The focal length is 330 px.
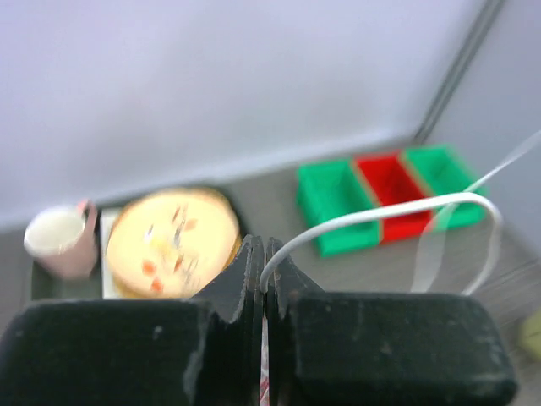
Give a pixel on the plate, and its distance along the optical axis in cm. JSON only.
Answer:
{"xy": [173, 241], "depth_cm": 54.4}

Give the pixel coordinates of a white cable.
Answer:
(380, 211)

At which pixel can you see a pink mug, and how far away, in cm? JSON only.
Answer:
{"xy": [55, 241], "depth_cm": 50.1}

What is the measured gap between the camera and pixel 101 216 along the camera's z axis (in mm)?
596

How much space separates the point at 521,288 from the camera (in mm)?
625

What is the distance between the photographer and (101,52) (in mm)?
493

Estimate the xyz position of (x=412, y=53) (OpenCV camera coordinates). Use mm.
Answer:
(313, -333, 726)

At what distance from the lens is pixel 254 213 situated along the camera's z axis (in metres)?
0.691

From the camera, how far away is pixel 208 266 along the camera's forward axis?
51.2 centimetres

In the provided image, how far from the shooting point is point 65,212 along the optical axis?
51.6cm

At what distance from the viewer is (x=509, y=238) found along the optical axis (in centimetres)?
70.1

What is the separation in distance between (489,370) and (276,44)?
2.090 ft

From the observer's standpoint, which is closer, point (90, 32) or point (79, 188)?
point (90, 32)

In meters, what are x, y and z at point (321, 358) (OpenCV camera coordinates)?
(0.005, 0.014, 0.031)

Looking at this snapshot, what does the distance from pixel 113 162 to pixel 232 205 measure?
0.244 m

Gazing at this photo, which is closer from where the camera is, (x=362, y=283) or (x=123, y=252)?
(x=123, y=252)

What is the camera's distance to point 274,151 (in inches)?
31.00

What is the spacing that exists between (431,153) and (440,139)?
0.191 meters

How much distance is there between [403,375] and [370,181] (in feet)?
2.499

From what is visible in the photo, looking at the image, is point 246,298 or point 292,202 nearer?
point 246,298
